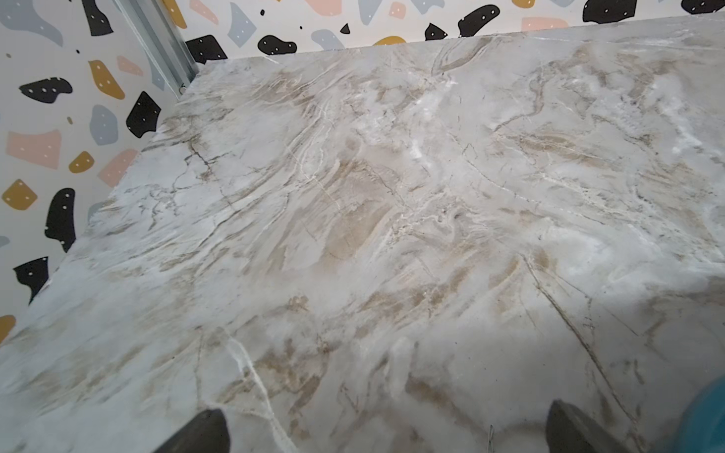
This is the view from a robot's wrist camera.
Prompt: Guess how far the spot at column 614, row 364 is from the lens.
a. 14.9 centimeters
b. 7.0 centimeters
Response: a

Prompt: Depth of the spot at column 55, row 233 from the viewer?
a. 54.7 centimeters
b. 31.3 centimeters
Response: b

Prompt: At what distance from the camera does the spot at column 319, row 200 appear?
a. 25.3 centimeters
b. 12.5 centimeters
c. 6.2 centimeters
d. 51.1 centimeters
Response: a

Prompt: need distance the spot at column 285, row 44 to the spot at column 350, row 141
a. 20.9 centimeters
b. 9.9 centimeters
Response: a

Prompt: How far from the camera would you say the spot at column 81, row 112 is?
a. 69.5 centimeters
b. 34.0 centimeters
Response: b

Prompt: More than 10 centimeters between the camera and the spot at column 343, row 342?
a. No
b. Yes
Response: b

